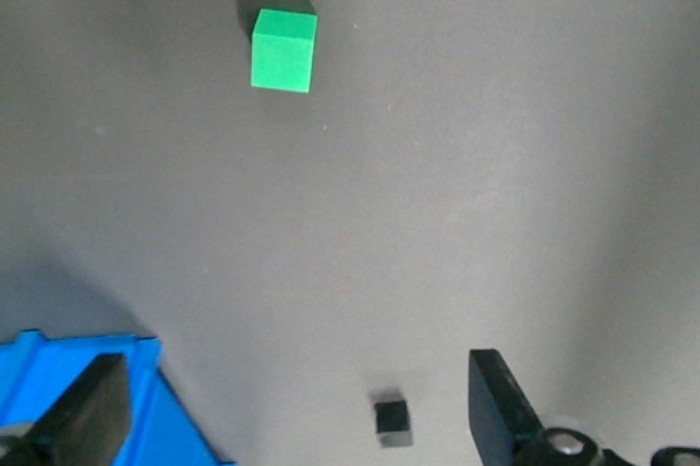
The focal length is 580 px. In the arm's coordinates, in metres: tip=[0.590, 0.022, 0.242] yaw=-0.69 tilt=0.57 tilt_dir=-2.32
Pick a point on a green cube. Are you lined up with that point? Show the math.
Green cube: at (281, 51)
Spot straight below the gripper: (331, 27)
Offset right in the picture ≈ -0.028 m
Offset up in the picture ≈ -0.001 m
Picture right, in the arm's axes = (cos(yaw), sin(yaw)) = (cos(-0.69), sin(-0.69)) = (0.771, -0.637)
Picture up, in the arm's axes = (-sin(yaw), cos(yaw)) = (0.637, 0.771)
Move = offset right · picture right + offset up · picture up = -0.028 · (0.771, -0.637) + (-0.001) · (0.637, 0.771) = (-0.022, 0.017) m
Target = tip + move = (0.590, 0.022) + (-0.022, 0.017) = (0.568, 0.039) m
Distance to move = √((-0.022)² + 0.017²) = 0.028 m
Lined up (within 0.02 m)? 0.028 ≥ 0.02, so no
